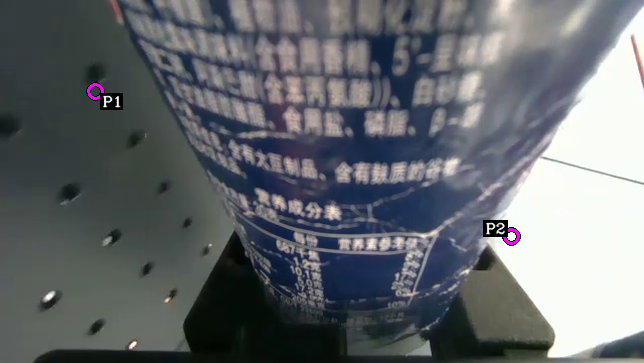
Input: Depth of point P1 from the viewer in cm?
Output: Around 9 cm.
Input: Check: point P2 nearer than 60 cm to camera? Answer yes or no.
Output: Yes.
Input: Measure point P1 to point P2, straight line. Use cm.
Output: Around 30 cm.
